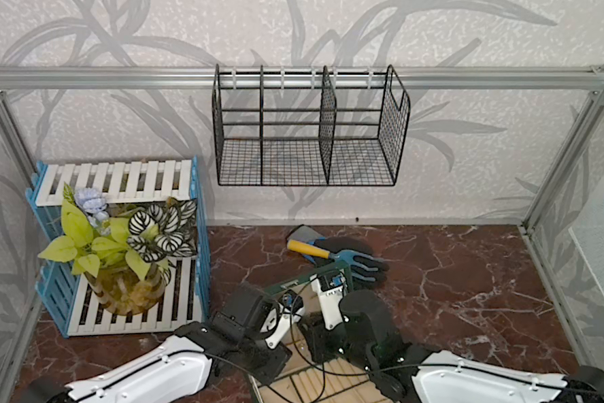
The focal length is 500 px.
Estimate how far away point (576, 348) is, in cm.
105.3
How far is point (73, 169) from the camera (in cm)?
94.1
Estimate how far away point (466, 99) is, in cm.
102.9
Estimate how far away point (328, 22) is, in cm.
90.7
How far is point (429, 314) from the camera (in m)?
1.07
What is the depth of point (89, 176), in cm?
93.0
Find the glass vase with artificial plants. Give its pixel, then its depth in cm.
(124, 254), 85.1 cm
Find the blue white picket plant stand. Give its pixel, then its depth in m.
(69, 297), 1.058 m
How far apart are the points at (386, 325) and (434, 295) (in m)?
0.46
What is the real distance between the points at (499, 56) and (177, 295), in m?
0.80
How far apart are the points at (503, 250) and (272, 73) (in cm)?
68.3
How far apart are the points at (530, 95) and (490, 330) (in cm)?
48.8
